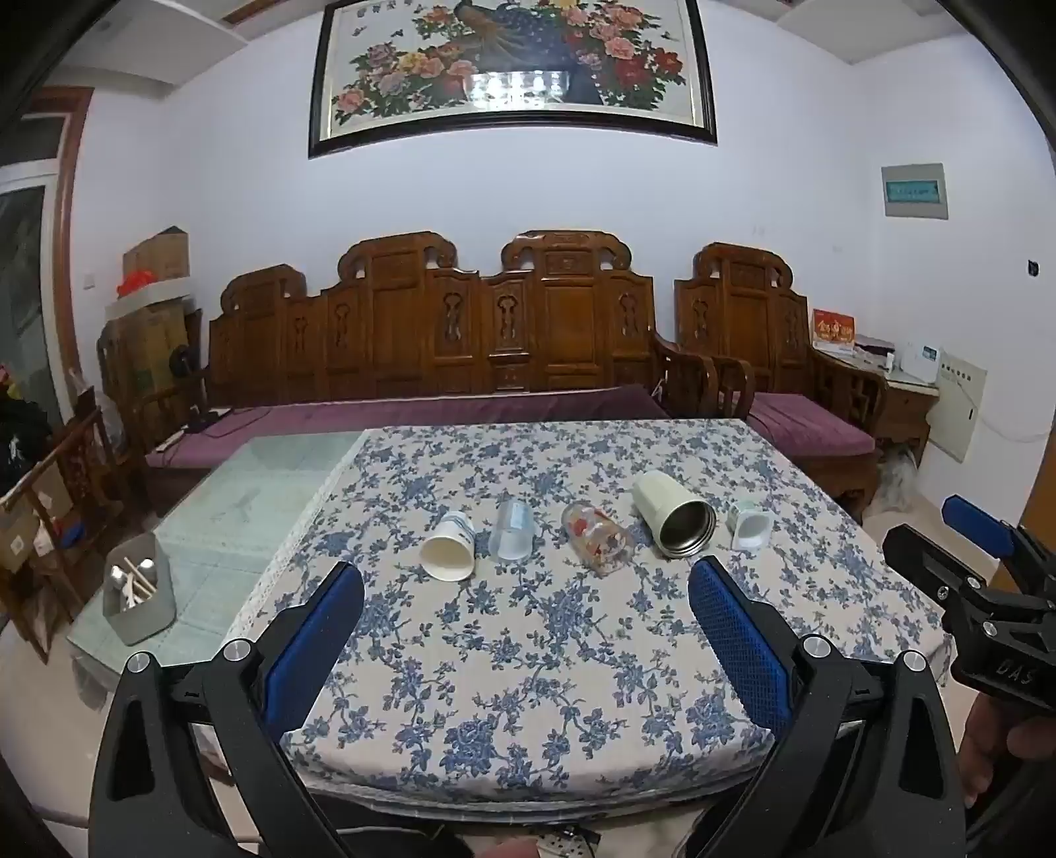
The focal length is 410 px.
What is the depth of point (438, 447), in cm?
86.8
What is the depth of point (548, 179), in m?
1.389
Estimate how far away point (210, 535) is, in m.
0.564
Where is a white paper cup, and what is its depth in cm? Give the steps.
Pixel: (449, 555)
Edge pixels: (422, 545), (474, 545)
Span in pixels = 474 − 422 = 52 px
True span ≈ 6.5 cm
Depth = focal length × true span / span in pixels = 410 × 6.5 / 52 = 51.2 cm
